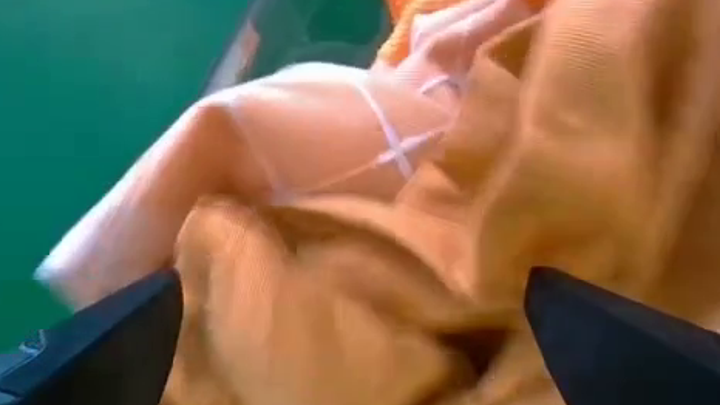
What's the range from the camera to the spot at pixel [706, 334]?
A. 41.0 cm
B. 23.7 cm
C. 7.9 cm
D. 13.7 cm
C
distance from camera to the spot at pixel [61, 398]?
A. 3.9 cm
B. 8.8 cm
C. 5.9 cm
C
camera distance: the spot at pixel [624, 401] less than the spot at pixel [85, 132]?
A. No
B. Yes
B
